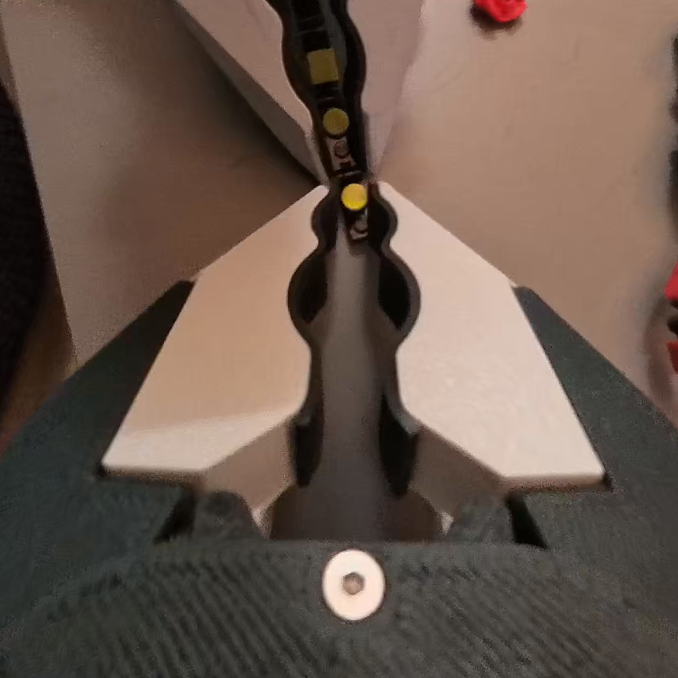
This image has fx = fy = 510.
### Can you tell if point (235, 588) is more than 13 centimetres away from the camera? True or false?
False.

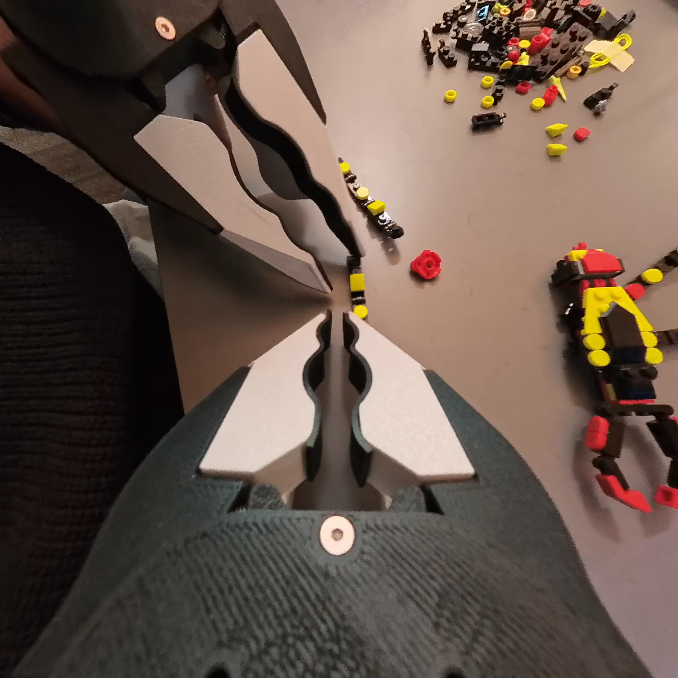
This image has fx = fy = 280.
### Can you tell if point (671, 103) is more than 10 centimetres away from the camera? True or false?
True.

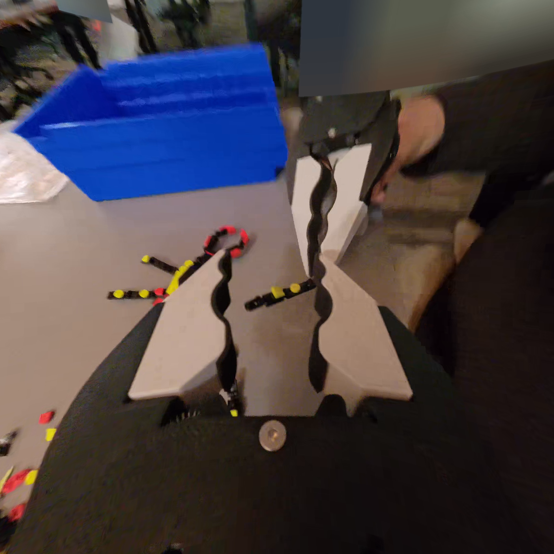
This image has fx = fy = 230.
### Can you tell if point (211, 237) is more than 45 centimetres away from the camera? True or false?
False.

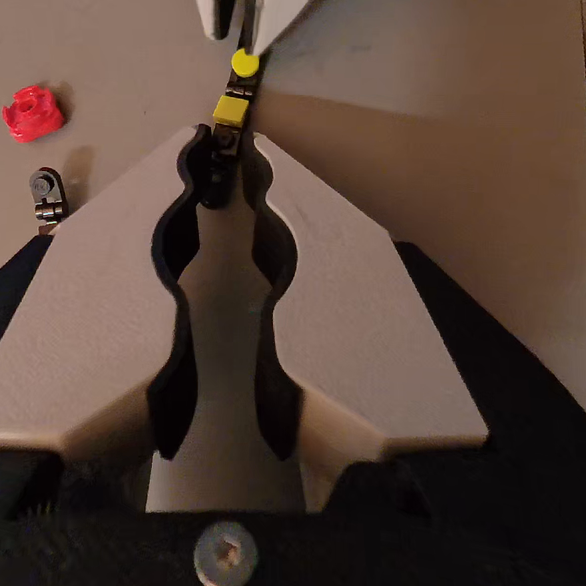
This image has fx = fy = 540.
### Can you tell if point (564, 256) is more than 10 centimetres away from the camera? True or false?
True.

